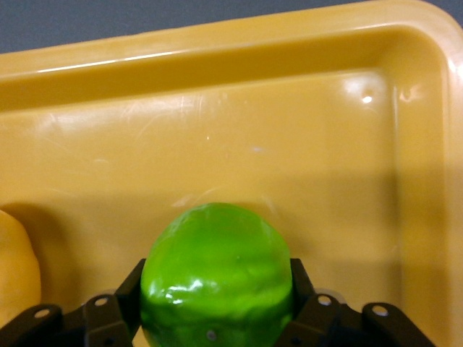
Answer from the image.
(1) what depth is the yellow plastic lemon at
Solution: 0.157 m.
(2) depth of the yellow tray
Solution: 0.163 m.
